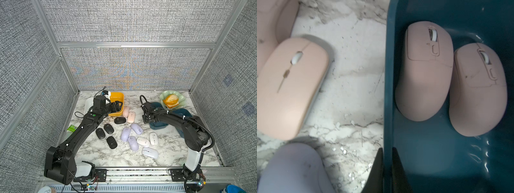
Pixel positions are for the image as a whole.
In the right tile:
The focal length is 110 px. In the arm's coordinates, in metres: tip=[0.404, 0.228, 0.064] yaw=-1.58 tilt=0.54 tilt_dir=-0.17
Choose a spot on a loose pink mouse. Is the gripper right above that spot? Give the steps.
Loose pink mouse: at (288, 86)
Where the gripper would land: (389, 156)
Error right in the image ~ -0.106 m
Error up in the image ~ 0.057 m
Image right, in the arm's axes = (cos(yaw), sin(yaw)) = (cos(-1.58), sin(-1.58)) = (-0.009, -1.000)
Image up, in the arm's axes = (-sin(yaw), cos(yaw)) = (1.000, -0.009)
Move = error right * image right + error up * image up = -0.106 * (-0.009, -1.000) + 0.057 * (1.000, -0.009) = (0.058, 0.105) m
New position = tip + move = (0.404, 0.228) + (0.058, 0.105) = (0.462, 0.333) m
Length of the move = sqrt(0.058**2 + 0.105**2) = 0.120 m
Lined up (within 0.02 m)? 0.120 >= 0.02, so no
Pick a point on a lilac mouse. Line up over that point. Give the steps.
Lilac mouse: at (291, 166)
Where the gripper would land: (389, 156)
Error right in the image ~ -0.107 m
Error up in the image ~ -0.025 m
Image right, in the arm's axes = (cos(yaw), sin(yaw)) = (cos(-1.58), sin(-1.58)) = (-0.009, -1.000)
Image up, in the arm's axes = (-sin(yaw), cos(yaw)) = (1.000, -0.009)
Move = error right * image right + error up * image up = -0.107 * (-0.009, -1.000) + (-0.025) * (1.000, -0.009) = (-0.024, 0.107) m
New position = tip + move = (0.404, 0.228) + (-0.024, 0.107) = (0.380, 0.335) m
Length of the move = sqrt((-0.024)**2 + 0.107**2) = 0.110 m
Lined up before moving (within 0.02 m)? 0.110 >= 0.02, so no
